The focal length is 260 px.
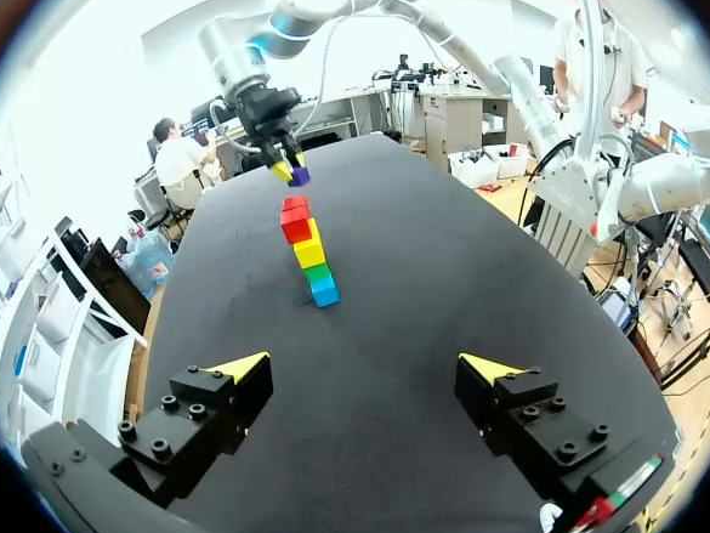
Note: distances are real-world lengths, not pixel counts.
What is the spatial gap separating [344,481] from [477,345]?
20.8 centimetres

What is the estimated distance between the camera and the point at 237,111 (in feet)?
1.154

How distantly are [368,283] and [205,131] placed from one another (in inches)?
106.57

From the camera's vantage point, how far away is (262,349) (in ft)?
1.002

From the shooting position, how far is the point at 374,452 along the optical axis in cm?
20.2

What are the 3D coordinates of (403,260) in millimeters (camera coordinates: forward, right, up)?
(377, 72, 9)

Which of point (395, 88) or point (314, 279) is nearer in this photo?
point (314, 279)

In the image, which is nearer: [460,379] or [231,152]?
[460,379]

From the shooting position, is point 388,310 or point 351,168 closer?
point 388,310

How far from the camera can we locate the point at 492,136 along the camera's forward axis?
2017mm

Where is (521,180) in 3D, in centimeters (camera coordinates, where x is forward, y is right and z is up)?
(196.4, 158.0, 82.3)

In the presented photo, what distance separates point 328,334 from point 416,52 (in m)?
3.072

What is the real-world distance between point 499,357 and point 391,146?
694 millimetres

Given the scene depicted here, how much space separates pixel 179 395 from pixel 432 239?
0.392 meters

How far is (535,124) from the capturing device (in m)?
0.500

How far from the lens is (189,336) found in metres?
0.334

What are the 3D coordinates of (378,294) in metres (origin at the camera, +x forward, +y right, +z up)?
(0.340, 0.031, -0.037)

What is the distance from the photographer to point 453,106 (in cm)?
167.0

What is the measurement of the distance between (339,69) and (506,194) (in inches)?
90.08

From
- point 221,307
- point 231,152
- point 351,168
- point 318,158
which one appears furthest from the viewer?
point 231,152

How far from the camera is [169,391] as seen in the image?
265 mm

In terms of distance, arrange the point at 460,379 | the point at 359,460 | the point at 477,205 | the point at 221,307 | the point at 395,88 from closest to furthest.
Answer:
the point at 460,379 → the point at 359,460 → the point at 221,307 → the point at 477,205 → the point at 395,88

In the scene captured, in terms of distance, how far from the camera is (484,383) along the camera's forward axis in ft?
0.279
